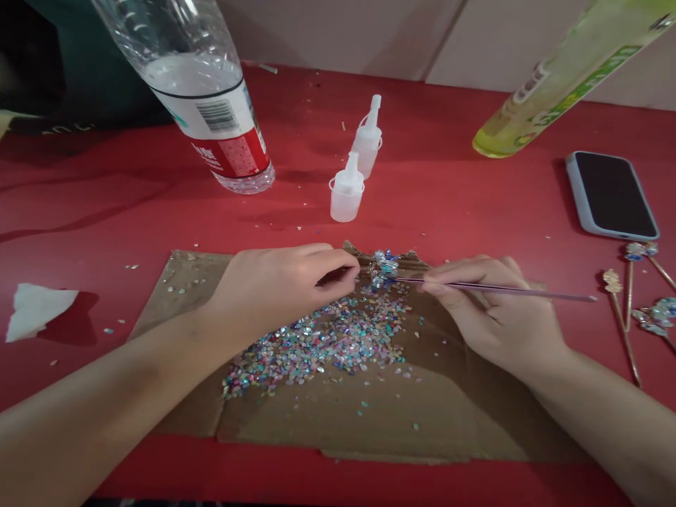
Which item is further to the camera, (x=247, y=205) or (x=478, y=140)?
(x=478, y=140)

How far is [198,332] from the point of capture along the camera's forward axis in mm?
141

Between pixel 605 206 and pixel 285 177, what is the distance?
1.621 ft

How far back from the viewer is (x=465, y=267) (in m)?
0.14

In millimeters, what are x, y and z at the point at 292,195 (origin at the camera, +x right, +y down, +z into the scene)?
(-53, -90, 265)

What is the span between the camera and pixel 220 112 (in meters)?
0.16

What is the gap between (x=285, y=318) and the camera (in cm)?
16.1

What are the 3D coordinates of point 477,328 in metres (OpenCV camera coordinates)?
(0.090, 0.064, 0.145)

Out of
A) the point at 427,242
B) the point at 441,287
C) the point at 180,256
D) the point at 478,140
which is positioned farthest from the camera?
the point at 478,140

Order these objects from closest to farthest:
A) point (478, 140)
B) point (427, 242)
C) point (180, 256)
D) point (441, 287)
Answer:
1. point (441, 287)
2. point (180, 256)
3. point (427, 242)
4. point (478, 140)

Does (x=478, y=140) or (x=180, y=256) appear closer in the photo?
(x=180, y=256)

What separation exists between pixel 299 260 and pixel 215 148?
0.15 m

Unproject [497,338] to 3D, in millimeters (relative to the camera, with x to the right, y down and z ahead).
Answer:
(100, 71, 140)

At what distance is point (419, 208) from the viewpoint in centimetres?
26.0

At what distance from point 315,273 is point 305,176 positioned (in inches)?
7.64

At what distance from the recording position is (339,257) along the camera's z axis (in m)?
0.17

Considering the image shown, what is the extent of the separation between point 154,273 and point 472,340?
0.28m

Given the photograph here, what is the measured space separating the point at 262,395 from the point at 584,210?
42.1cm

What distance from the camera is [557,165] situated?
0.32m

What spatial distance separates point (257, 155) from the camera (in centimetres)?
21.2

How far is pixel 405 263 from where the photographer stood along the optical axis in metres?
0.22

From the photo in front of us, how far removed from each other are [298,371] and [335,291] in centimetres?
8.8
